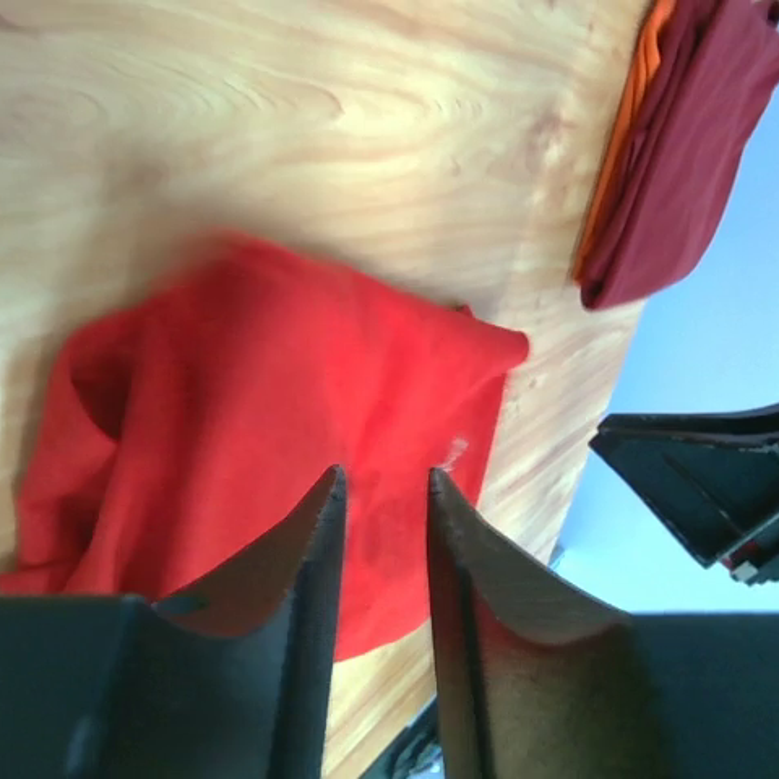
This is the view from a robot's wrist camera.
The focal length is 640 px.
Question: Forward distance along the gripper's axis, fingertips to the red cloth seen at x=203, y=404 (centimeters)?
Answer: 3.9 centimeters.

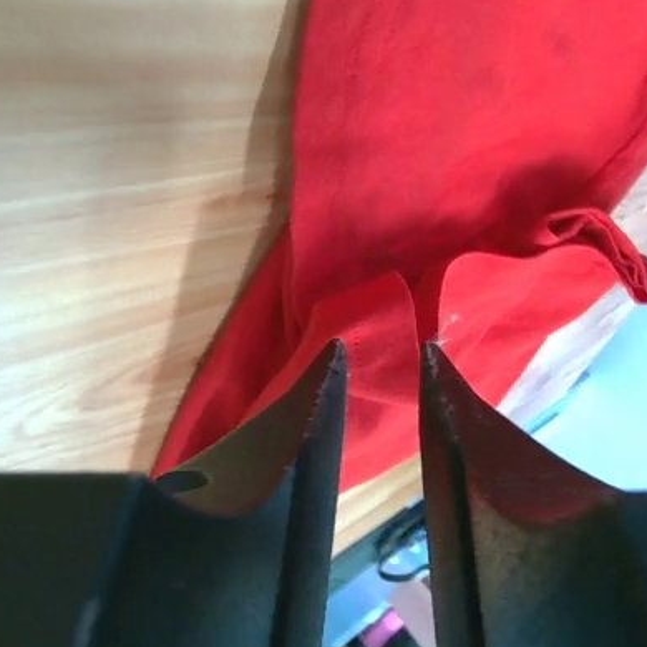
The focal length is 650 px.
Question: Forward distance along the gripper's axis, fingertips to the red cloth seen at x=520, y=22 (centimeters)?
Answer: 10.0 centimeters.

